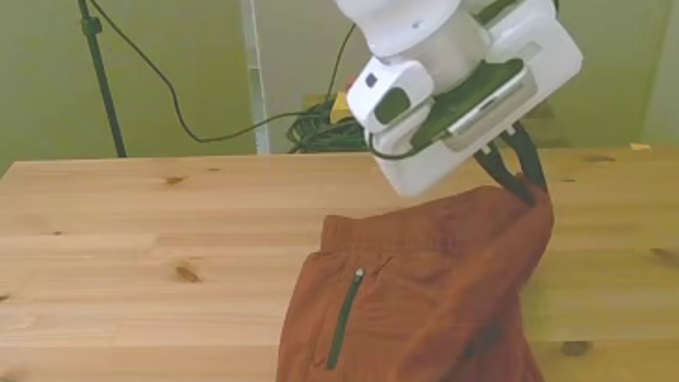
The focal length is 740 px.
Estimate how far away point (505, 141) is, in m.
0.657
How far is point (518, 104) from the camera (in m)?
0.635
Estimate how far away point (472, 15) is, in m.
0.583
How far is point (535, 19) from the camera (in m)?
0.605
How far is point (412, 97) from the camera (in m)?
0.592
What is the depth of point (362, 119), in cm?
60.4
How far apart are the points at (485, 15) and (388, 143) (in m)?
0.132
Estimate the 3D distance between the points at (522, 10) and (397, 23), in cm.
12.1
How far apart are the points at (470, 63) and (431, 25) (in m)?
0.048
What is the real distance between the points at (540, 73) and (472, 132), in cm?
7.6
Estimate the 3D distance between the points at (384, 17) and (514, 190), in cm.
21.9
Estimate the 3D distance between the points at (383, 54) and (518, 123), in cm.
14.8
